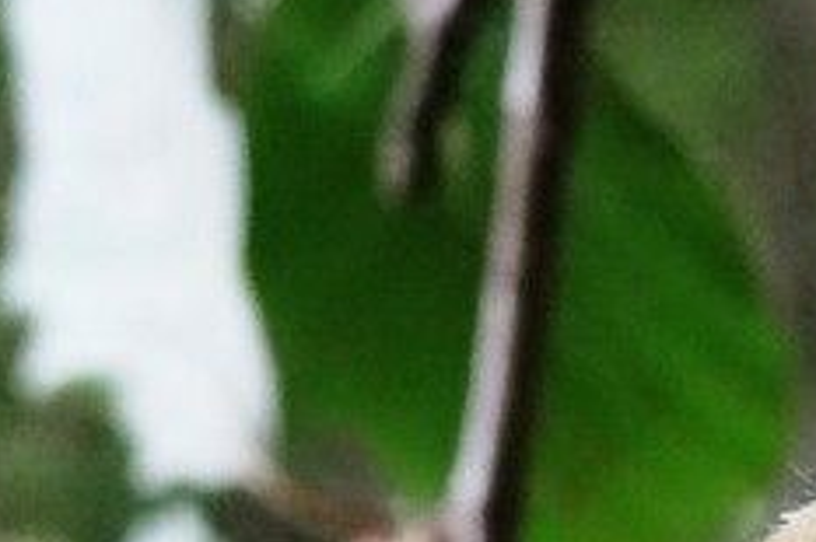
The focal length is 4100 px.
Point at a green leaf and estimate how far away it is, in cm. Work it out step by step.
Position in the image: (418, 277)
Endpoints: (264, 26), (733, 529)
Apparent span = √((733 - 264)² + (529 - 26)²) = 688 px
Actual span ≈ 2.8 cm
Distance = focal length × actual span / apparent span = 4100 × 2.8 / 688 = 16.7 cm
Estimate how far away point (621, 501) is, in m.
0.174
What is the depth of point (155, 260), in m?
0.174
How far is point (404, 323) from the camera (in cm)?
17.1
